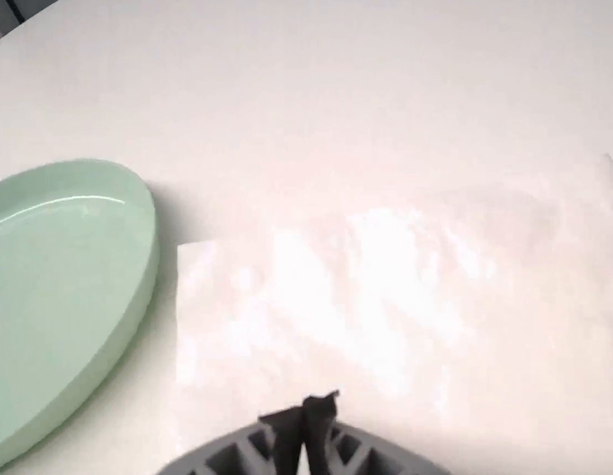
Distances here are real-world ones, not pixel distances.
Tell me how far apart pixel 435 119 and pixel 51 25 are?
20.80 inches

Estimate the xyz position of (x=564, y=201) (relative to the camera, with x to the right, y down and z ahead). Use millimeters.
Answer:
(102, -15, 207)

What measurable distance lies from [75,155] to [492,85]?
0.263 m

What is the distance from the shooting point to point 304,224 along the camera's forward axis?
0.778 ft

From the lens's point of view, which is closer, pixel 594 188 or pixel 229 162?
pixel 594 188

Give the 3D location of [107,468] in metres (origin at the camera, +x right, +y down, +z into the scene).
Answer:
(-0.069, 0.079, 0.175)

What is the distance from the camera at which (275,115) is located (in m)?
0.318

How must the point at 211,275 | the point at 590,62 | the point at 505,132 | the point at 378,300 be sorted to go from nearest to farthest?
1. the point at 378,300
2. the point at 211,275
3. the point at 505,132
4. the point at 590,62

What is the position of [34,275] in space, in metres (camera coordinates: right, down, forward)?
(-0.135, 0.018, 0.257)

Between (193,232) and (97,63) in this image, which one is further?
(97,63)

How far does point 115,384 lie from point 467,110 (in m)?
0.210

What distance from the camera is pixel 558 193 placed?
21.1cm

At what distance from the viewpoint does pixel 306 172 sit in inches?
10.58

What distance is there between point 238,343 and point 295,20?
0.299 metres

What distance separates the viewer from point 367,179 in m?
0.252

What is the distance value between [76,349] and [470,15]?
12.13 inches

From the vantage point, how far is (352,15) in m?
0.390

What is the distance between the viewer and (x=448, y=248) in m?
0.204

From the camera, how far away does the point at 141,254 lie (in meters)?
0.239

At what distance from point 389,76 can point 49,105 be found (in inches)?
11.14

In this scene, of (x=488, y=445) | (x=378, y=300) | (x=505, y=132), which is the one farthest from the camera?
(x=505, y=132)

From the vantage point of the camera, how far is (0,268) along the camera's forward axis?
0.271 meters

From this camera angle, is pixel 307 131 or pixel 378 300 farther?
pixel 307 131
